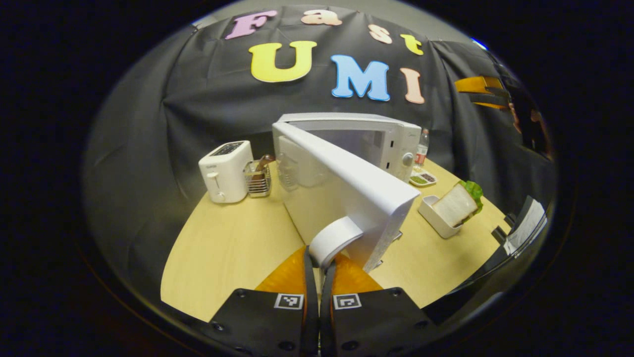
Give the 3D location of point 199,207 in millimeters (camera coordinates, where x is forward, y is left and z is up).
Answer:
(429, 402, -99)

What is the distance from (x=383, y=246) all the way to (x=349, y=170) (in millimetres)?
76

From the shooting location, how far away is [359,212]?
0.361 feet

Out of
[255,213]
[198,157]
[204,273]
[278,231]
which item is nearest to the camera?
[204,273]

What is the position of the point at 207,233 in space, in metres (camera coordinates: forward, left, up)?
(0.335, 0.299, -0.158)

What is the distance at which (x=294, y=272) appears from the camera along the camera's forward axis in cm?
9.7

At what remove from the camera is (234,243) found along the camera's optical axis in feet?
1.051

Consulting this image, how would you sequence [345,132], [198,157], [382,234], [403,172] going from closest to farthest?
[382,234] → [403,172] → [345,132] → [198,157]

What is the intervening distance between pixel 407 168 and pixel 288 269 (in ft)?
1.683

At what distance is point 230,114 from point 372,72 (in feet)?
2.632

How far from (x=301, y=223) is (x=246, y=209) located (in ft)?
0.782

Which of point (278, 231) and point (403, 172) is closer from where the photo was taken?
point (278, 231)

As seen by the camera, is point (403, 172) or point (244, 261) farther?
point (403, 172)

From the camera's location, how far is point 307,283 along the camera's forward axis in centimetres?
8.3

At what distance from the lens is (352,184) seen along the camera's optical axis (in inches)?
4.42

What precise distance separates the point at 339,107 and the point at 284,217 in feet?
2.196

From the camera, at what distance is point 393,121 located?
0.420 m

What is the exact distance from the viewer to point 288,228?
1.268 feet

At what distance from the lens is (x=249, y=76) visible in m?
0.533

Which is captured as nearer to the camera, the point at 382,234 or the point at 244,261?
the point at 382,234

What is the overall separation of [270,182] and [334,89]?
61.1 cm

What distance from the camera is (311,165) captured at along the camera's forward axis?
17.2 centimetres

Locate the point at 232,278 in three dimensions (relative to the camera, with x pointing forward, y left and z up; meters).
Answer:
(0.231, 0.172, -0.222)
